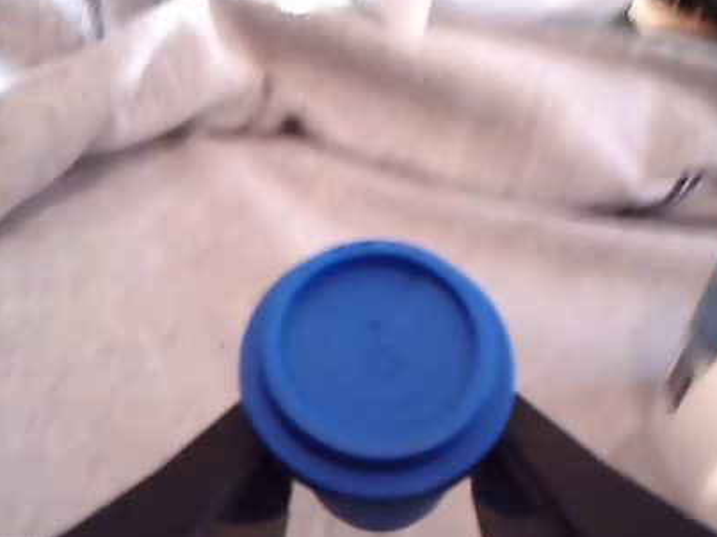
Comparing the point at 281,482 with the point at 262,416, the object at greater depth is the point at 281,482.
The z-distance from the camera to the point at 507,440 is 105 millimeters.
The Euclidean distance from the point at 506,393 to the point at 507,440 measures 11 millimeters.
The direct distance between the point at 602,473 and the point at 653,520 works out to 10 millimeters.
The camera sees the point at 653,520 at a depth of 85 millimeters.
